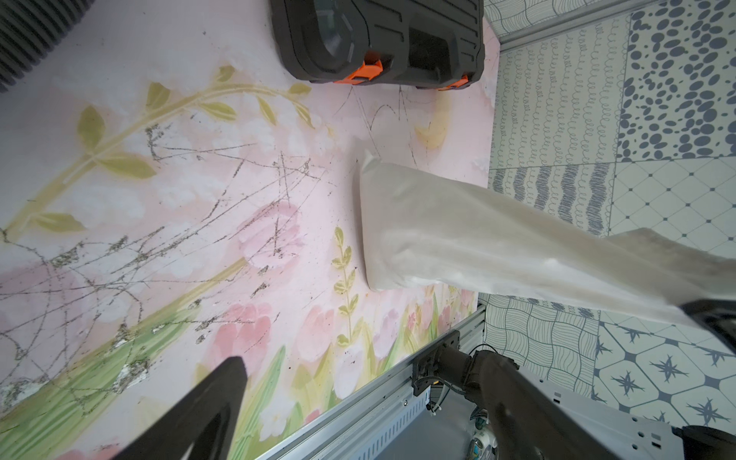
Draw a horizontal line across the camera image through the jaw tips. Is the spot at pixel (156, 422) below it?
yes
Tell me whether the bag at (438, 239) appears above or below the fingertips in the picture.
above
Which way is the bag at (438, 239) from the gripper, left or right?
right
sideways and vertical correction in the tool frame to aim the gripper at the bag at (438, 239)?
right 8.0 centimeters, down 5.0 centimeters
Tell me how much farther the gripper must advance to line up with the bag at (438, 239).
about 17.7 centimeters
